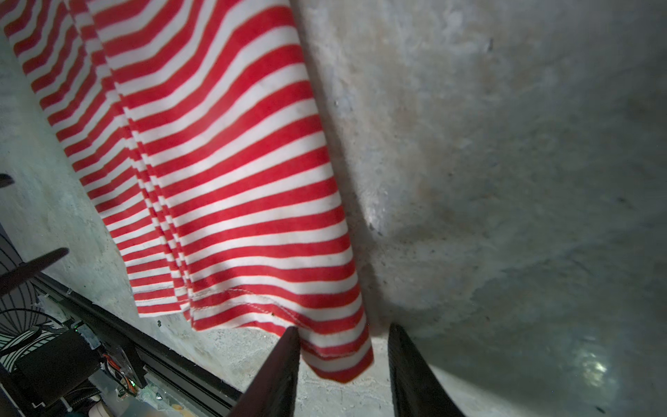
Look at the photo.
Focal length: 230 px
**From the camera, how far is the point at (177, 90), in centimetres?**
Looks like 8.3 cm.

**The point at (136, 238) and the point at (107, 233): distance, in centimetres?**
Somewhere around 6.8 cm.

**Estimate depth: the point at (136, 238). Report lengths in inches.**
It's about 5.6 in away.

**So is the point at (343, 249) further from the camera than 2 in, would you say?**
Yes.

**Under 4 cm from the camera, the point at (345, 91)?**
No.

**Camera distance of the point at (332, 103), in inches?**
Depth: 2.9 in.

